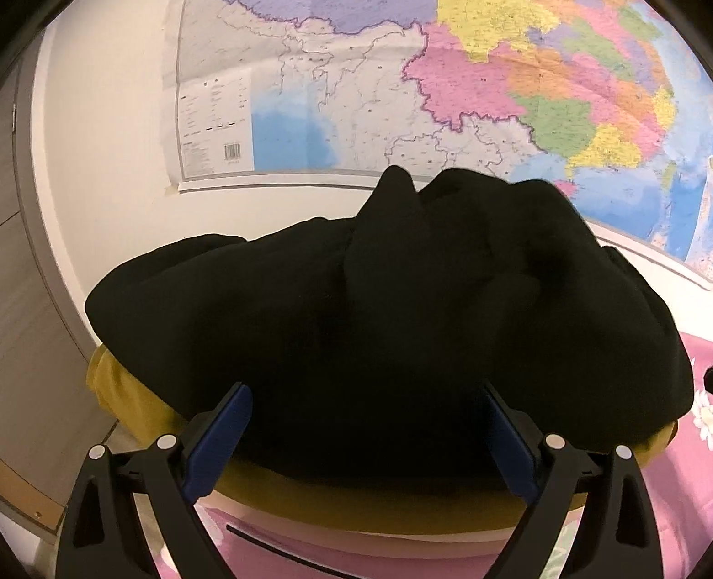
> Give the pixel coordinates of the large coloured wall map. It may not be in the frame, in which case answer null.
(449, 83)
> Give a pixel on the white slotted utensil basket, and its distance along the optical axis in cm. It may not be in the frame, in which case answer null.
null
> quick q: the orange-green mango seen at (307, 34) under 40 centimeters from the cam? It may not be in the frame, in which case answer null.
null
